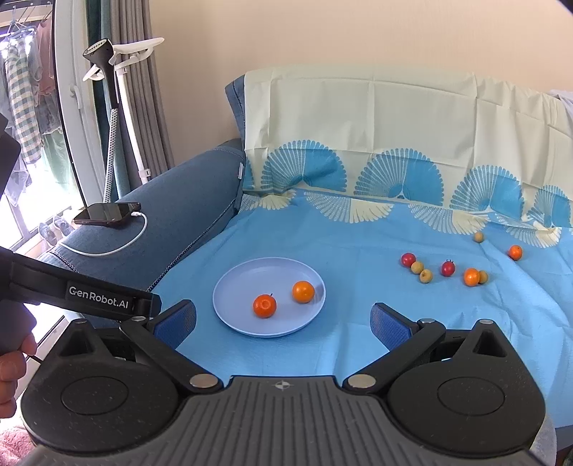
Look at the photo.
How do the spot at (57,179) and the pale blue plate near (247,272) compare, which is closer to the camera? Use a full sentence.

Comparing the spot at (57,179) and the pale blue plate near (247,272), the smaller distance from the camera belongs to the pale blue plate near (247,272).

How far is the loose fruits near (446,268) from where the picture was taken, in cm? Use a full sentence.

The distance between the lens and the loose fruits near (446,268) is 45.9 cm.

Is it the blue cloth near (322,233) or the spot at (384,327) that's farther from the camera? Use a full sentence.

Between the blue cloth near (322,233) and the spot at (384,327), the greater distance from the camera belongs to the blue cloth near (322,233).

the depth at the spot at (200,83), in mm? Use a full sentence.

Relative to the camera, the spot at (200,83) sits at a depth of 896 mm.

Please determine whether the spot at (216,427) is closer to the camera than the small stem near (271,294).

Yes

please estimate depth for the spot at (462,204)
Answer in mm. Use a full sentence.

Looking through the camera, the spot at (462,204) is about 645 mm away.

